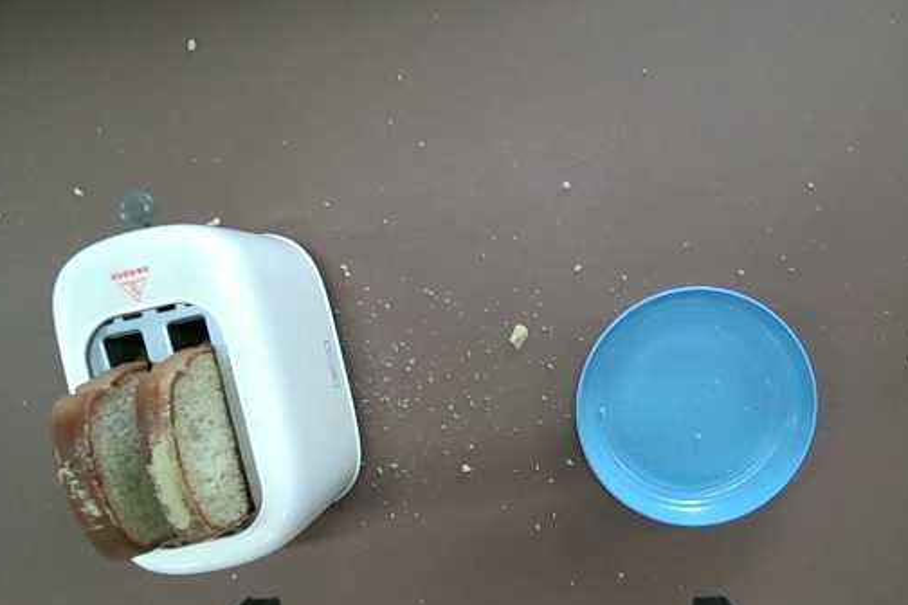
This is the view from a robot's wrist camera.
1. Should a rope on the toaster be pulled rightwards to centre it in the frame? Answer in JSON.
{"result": "yes"}
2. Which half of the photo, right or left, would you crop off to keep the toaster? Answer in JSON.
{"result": "right"}
